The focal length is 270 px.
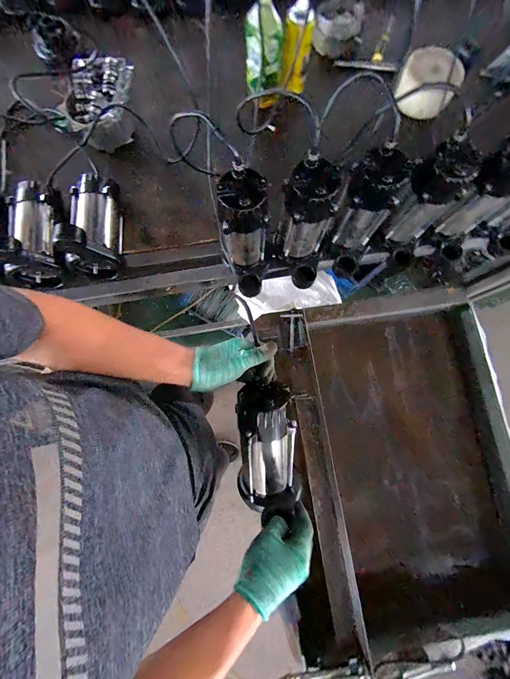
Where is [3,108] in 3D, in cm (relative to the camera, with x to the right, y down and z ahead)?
(-68.2, -62.7, 73.4)

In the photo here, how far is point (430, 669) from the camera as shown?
20.64 inches

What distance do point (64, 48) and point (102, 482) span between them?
1.19 meters

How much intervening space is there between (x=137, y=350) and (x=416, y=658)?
31.36 inches

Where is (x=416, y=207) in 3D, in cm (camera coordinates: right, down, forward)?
(32.9, -26.8, 54.9)

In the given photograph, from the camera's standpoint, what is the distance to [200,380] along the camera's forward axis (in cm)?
38.7

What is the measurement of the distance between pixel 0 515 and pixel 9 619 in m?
0.06

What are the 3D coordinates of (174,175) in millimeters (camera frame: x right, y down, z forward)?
(-217, -443, 731)

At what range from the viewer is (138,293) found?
67.9cm

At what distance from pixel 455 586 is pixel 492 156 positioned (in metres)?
0.90

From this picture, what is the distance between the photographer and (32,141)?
70.5cm

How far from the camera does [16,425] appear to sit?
0.20 metres

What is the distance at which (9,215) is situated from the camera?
60.5 cm

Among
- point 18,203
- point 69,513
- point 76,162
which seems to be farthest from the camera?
point 76,162

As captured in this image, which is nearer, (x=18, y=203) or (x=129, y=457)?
(x=129, y=457)

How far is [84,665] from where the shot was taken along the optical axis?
0.19m

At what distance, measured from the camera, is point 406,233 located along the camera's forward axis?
2.014ft

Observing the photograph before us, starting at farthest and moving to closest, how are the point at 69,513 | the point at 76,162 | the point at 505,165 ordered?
the point at 76,162, the point at 505,165, the point at 69,513

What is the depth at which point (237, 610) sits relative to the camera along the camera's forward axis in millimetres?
348

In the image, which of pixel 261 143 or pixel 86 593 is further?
pixel 261 143

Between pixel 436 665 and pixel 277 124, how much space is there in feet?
4.17

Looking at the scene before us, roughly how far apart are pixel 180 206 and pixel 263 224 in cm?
34.7

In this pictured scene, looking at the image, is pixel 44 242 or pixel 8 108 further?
pixel 8 108
